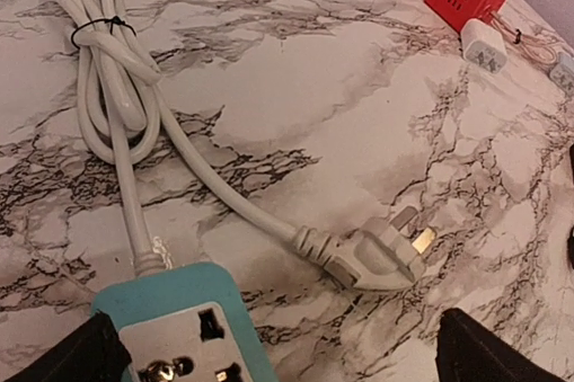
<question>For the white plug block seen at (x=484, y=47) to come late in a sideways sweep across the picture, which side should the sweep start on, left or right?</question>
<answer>left</answer>
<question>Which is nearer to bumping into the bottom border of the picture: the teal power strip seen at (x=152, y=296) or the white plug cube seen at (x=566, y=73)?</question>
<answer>the teal power strip</answer>
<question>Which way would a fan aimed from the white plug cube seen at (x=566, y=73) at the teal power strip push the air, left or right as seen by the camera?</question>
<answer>left</answer>
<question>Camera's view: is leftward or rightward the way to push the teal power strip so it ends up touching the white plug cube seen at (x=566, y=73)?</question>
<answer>rightward</answer>
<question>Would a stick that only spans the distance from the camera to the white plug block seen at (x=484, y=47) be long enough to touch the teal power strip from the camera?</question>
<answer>yes</answer>
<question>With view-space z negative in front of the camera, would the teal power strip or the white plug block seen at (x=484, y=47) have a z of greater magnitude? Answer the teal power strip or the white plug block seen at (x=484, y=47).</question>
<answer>the white plug block</answer>
